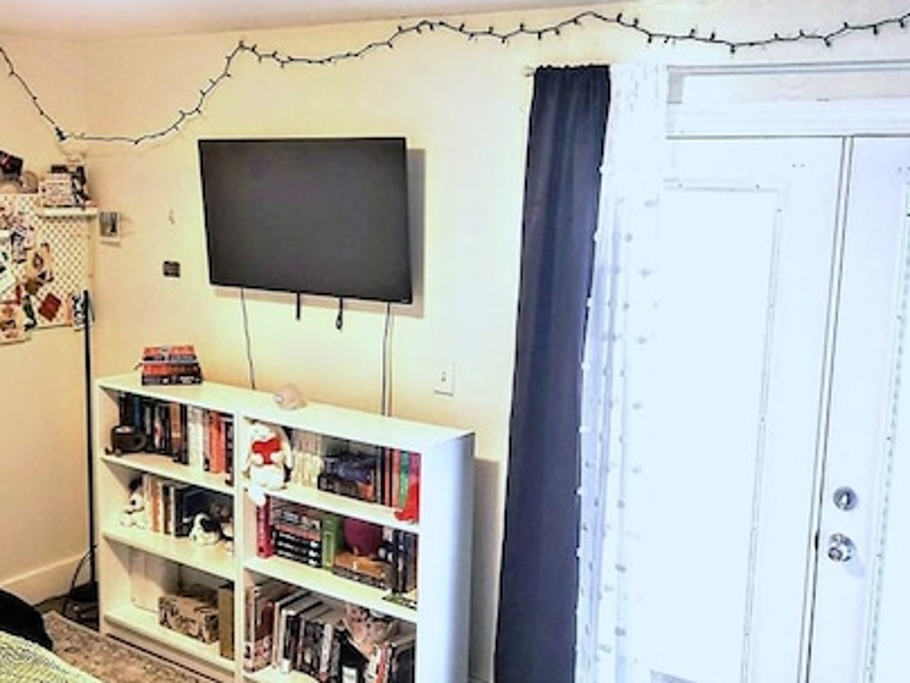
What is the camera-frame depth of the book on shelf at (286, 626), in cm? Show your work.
Edges: (304, 593), (272, 666)
Real span across the view ≈ 28.1 cm
Apparent span = √((304 − 272)² + (666 − 593)²) = 80 px
Focal length ≈ 1050 px
Distance = focal length × real span / apparent span = 1050 × 28.1 / 80 = 368.8 cm
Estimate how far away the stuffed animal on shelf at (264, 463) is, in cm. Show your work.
Edges: (268, 424), (261, 506)
Real span across the view ≈ 28.9 cm
Apparent span = √((268 − 261)² + (506 − 424)²) = 82 px
Distance = focal length × real span / apparent span = 1050 × 28.9 / 82 = 370.1 cm
